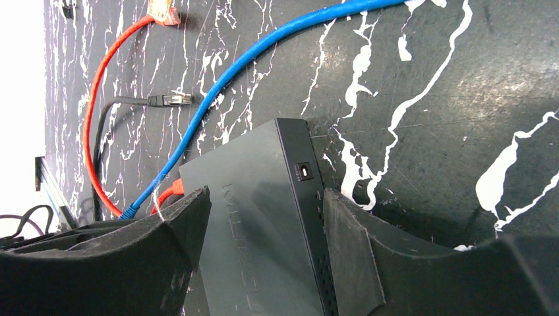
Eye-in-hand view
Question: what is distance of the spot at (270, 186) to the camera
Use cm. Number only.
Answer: 14.7

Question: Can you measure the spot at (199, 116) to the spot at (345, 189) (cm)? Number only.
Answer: 13.1

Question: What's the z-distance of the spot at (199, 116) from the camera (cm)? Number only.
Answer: 22.2

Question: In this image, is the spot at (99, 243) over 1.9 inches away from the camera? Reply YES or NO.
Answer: YES

